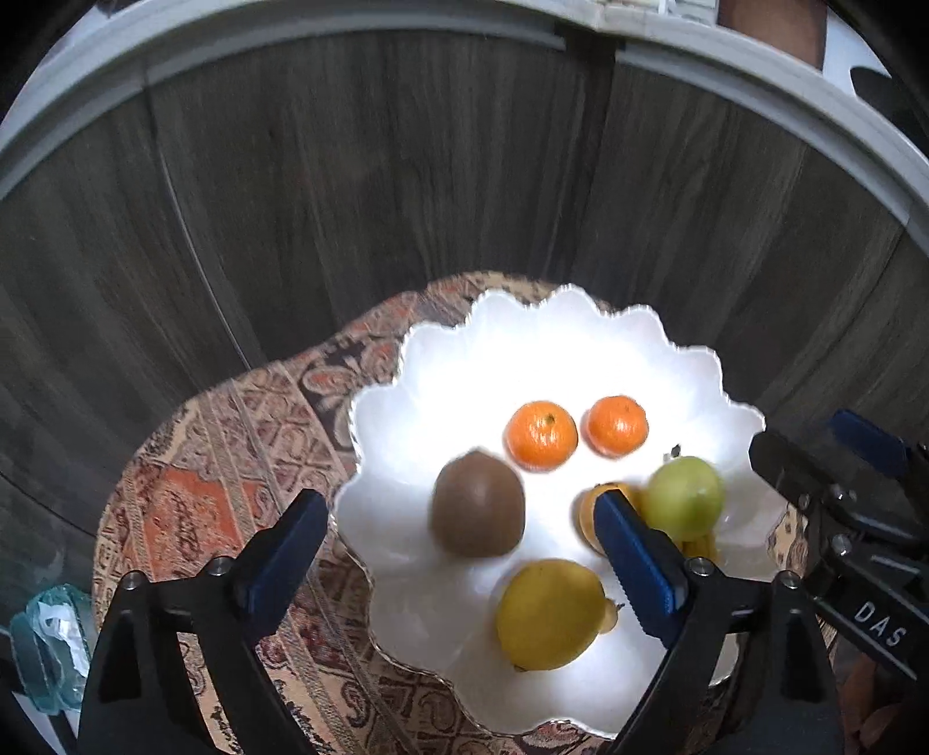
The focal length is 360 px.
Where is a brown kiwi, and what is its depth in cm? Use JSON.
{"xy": [479, 499], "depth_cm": 17.0}
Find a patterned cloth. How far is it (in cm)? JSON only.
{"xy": [220, 470], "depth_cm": 22.5}
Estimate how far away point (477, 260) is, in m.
0.43
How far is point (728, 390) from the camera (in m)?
0.34
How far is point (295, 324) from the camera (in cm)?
34.0
